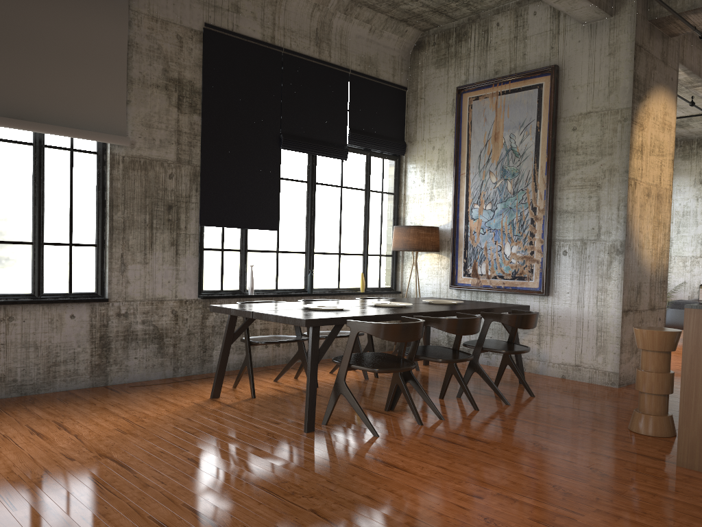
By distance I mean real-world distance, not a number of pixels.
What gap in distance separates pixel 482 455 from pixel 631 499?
115 centimetres

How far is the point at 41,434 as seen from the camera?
5.07 m

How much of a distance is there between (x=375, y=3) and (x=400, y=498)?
740 cm

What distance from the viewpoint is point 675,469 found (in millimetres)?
4661

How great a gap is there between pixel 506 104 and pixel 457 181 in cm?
135

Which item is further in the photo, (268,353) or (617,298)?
(268,353)

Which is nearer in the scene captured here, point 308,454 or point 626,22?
point 308,454

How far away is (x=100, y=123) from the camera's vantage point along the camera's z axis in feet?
22.0

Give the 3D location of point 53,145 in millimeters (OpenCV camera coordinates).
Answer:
(-3192, -1481, 6526)

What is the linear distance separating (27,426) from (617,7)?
8112 mm

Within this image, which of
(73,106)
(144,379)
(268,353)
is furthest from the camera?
(268,353)

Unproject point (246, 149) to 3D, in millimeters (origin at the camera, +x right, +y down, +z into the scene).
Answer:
(-1392, -1780, 8088)

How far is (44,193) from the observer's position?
649 centimetres

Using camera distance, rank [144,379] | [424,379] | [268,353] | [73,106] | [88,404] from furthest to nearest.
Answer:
[268,353], [424,379], [144,379], [73,106], [88,404]

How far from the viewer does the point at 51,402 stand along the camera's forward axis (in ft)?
20.1

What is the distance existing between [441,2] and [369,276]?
167 inches

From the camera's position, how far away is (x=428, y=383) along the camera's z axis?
7.63m

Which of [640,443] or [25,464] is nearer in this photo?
[25,464]

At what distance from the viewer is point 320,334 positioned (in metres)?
7.48

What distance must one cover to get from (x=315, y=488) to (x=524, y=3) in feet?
24.6

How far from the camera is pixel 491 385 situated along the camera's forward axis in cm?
668

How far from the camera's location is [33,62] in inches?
245

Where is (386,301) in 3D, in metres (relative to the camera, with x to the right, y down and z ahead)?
(0.46, 0.23, 7.73)
